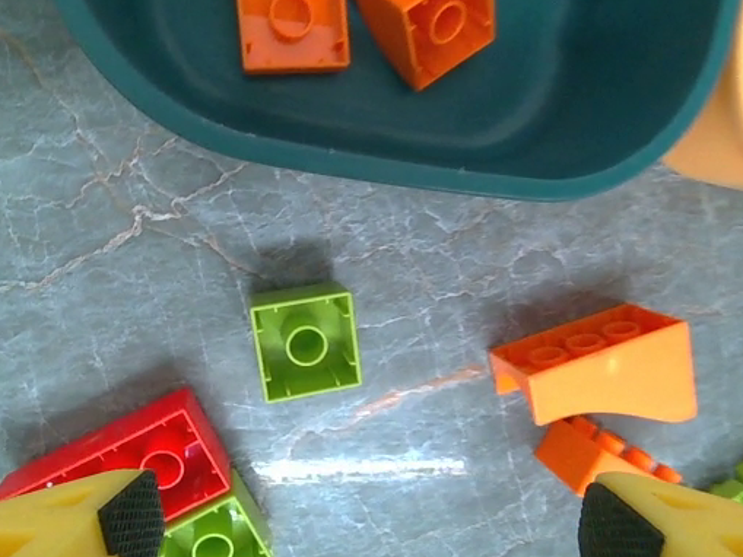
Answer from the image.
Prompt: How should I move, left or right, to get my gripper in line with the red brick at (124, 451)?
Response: Left

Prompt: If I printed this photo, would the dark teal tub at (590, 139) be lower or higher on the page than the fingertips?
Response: Higher

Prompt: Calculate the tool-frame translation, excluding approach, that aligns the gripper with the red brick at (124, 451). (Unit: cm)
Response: Left 7.6 cm, down 5.1 cm

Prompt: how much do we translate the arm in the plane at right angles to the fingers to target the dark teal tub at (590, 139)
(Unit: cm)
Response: Right 6.5 cm, up 3.7 cm

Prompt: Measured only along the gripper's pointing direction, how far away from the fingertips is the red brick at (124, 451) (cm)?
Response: 6.6 cm

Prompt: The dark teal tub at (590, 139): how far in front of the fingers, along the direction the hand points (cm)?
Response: 10.4 cm

